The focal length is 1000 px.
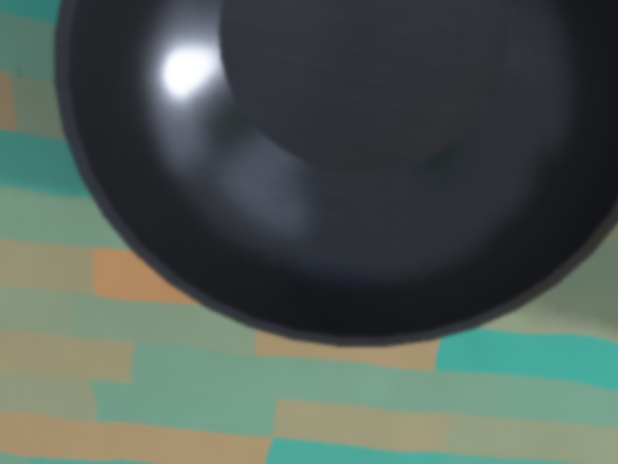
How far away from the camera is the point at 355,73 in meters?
0.236

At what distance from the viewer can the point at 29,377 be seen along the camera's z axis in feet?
0.972

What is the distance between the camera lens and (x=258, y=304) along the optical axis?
0.237 metres

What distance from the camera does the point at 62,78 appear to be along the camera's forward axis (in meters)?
0.204

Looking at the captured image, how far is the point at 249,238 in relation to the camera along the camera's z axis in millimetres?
244

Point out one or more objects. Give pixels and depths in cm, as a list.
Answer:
- bowl (363, 60): 23.4 cm

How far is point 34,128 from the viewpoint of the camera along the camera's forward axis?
0.831 feet
